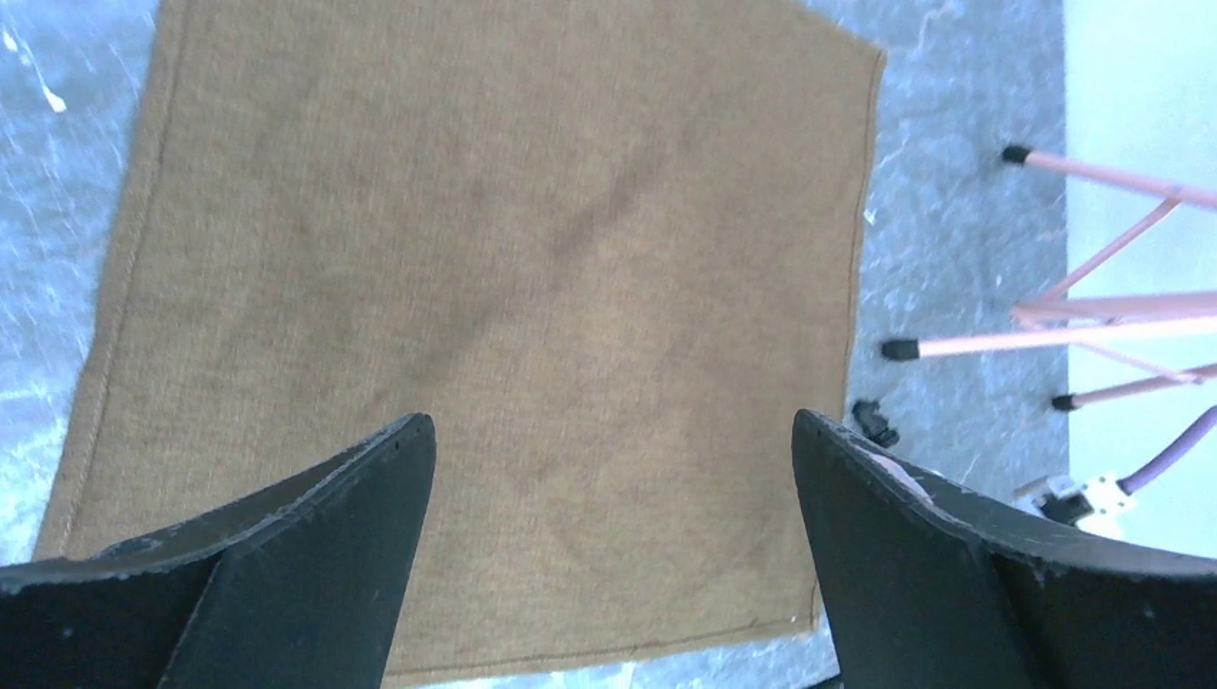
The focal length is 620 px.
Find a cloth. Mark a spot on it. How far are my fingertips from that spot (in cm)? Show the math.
Where the fingertips would meet: at (610, 424), depth: about 14.9 cm
Cloth: at (492, 208), depth: about 34.7 cm
Ahead = object depth - fingertip depth = 34.7 - 14.9 = 19.8 cm
Right of the fingertips: about -6.8 cm
Down from the fingertips: about -9.6 cm
Straight-line distance = sqrt(ahead^2 + right^2 + down^2) = sqrt(19.8^2 + (-6.8)^2 + (-9.6)^2) = 23.0 cm
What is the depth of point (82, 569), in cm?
6.3
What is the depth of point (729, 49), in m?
0.437
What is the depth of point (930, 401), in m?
0.563
